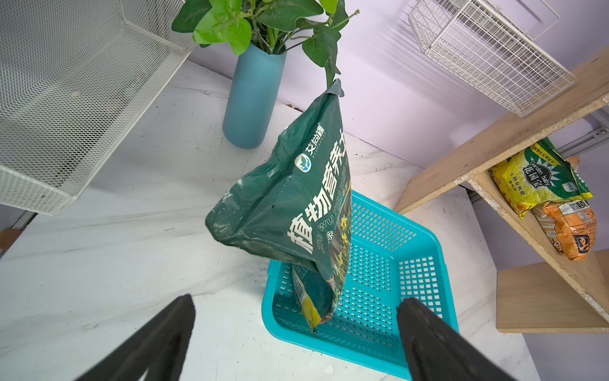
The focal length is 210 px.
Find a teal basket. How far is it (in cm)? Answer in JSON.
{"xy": [421, 250], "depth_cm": 46.6}
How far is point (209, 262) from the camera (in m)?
0.361
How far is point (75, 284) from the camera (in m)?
0.283
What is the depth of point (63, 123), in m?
0.252
